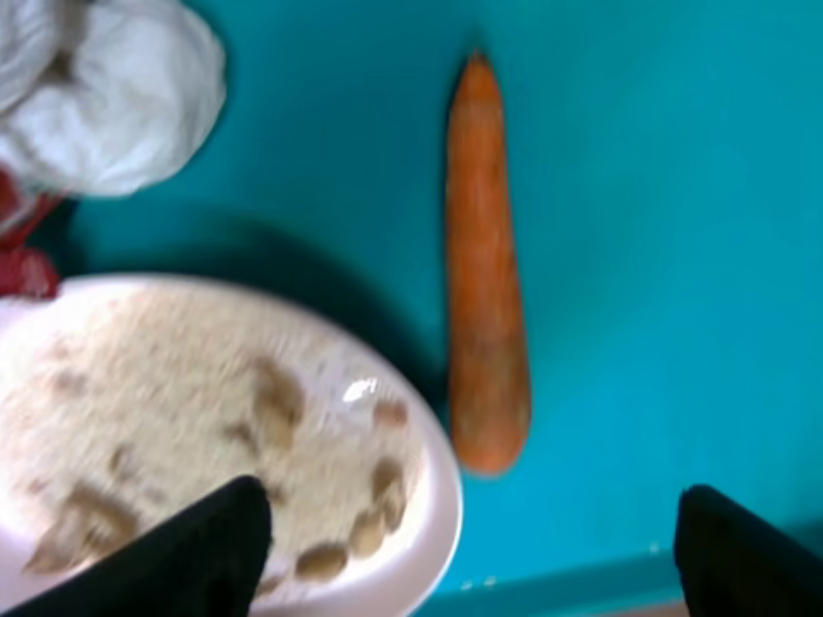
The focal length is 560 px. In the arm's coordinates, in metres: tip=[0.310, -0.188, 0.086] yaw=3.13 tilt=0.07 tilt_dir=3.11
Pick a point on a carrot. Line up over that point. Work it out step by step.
Carrot: pixel (491, 371)
Where the gripper would land: (453, 303)
Offset right in the picture ≈ 0.011 m
Offset up in the picture ≈ -0.020 m
Picture right, in the arm's axes = (cos(yaw), sin(yaw)) = (cos(3.13), sin(3.13)) = (-1.000, 0.012)
Picture up, in the arm's axes = (-sin(yaw), cos(yaw)) = (-0.012, -1.000)
Move = offset right * picture right + offset up * picture up = 0.011 * (-1.000, 0.012) + (-0.020) * (-0.012, -1.000) = (-0.011, 0.020) m
Target = tip + move = (0.310, -0.188) + (-0.011, 0.020) = (0.299, -0.168) m
Distance to move = sqrt((-0.011)^2 + 0.020^2) = 0.023 m
Lined up already (within 0.02 m)? 0.023 >= 0.02, so no
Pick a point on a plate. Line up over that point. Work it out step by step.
Plate: pixel (383, 588)
Where the gripper would land: (453, 303)
Offset right in the picture ≈ -0.031 m
Offset up in the picture ≈ -0.137 m
Picture right, in the arm's axes = (cos(yaw), sin(yaw)) = (cos(3.13), sin(3.13)) = (-1.000, 0.012)
Picture up, in the arm's axes = (-sin(yaw), cos(yaw)) = (-0.012, -1.000)
Move = offset right * picture right + offset up * picture up = -0.031 * (-1.000, 0.012) + (-0.137) * (-0.012, -1.000) = (0.033, 0.137) m
Target = tip + move = (0.310, -0.188) + (0.033, 0.137) = (0.343, -0.051) m
Distance to move = sqrt(0.033^2 + 0.137^2) = 0.141 m
Lined up already (within 0.02 m)? 0.141 >= 0.02, so no
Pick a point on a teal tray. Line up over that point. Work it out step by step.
Teal tray: pixel (765, 165)
Where the gripper would land: (453, 303)
Offset right in the picture ≈ 0.099 m
Offset up in the picture ≈ 0.037 m
Picture right, in the arm's axes = (cos(yaw), sin(yaw)) = (cos(3.13), sin(3.13)) = (-1.000, 0.012)
Picture up, in the arm's axes = (-sin(yaw), cos(yaw)) = (-0.012, -1.000)
Move = offset right * picture right + offset up * picture up = 0.099 * (-1.000, 0.012) + 0.037 * (-0.012, -1.000) = (-0.099, -0.036) m
Target = tip + move = (0.310, -0.188) + (-0.099, -0.036) = (0.211, -0.224) m
Distance to move = sqrt((-0.099)^2 + (-0.036)^2) = 0.105 m
Lined up already (within 0.02 m)? 0.105 >= 0.02, so no
